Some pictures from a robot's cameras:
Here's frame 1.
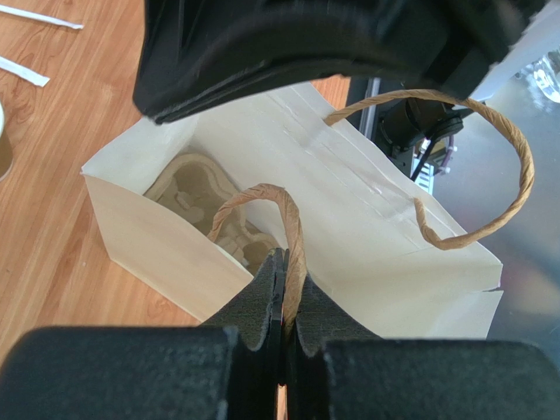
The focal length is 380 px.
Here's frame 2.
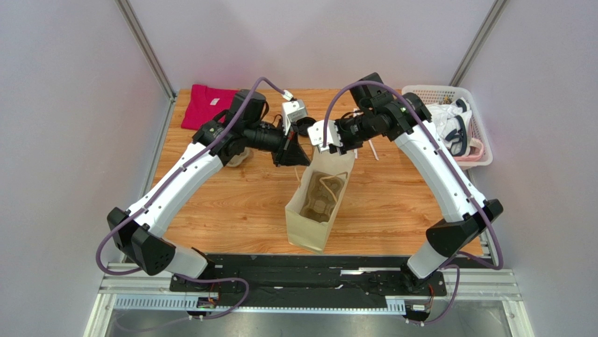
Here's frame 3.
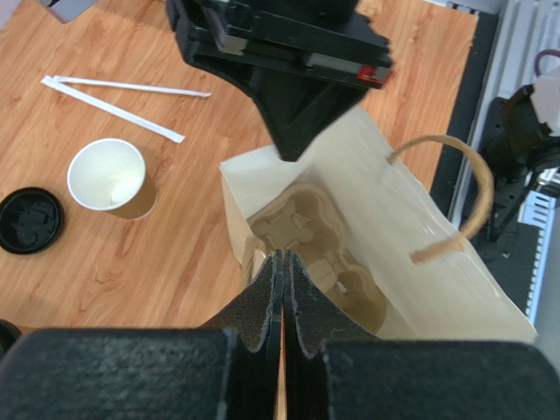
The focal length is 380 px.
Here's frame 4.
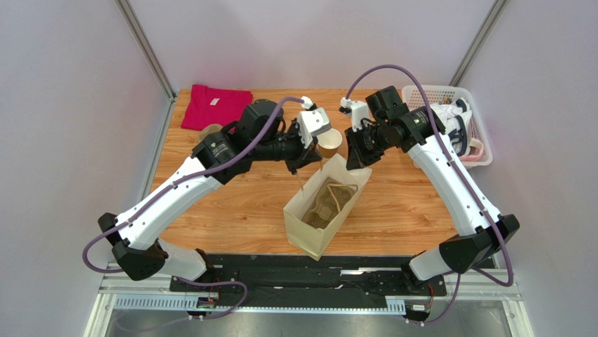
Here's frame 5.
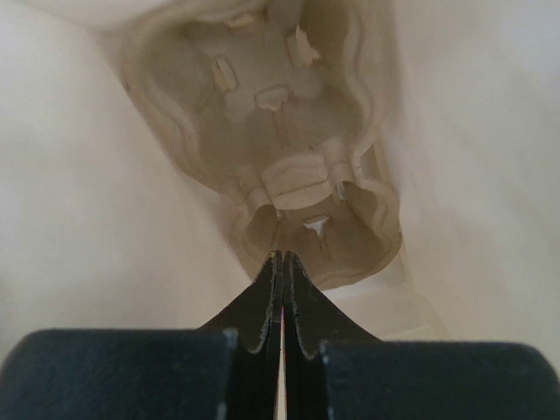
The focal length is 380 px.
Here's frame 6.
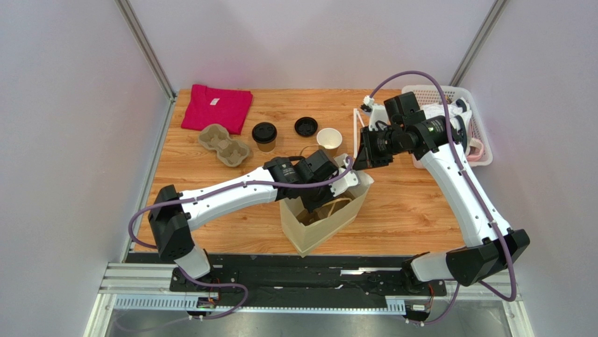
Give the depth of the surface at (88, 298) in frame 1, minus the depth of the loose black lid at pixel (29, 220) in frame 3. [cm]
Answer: -12.9
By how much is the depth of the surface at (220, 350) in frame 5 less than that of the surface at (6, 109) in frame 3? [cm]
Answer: 53.0
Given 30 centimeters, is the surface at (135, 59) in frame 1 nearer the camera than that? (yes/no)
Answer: No.
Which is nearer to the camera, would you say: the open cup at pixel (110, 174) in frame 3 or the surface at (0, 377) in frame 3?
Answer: surface at (0, 377) in frame 3
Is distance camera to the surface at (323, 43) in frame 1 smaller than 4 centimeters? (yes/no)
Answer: No.
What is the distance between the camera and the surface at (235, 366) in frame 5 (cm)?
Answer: 3.5
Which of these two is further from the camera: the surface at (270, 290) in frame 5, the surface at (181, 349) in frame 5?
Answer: surface at (270, 290) in frame 5
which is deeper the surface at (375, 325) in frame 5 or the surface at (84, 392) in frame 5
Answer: surface at (375, 325) in frame 5
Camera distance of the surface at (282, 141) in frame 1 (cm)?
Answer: 28.0
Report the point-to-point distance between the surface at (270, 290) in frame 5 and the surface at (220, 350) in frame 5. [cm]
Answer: 6.9
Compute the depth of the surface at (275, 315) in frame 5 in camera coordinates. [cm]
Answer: 8.7
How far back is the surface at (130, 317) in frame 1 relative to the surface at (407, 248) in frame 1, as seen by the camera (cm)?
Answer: 9.9
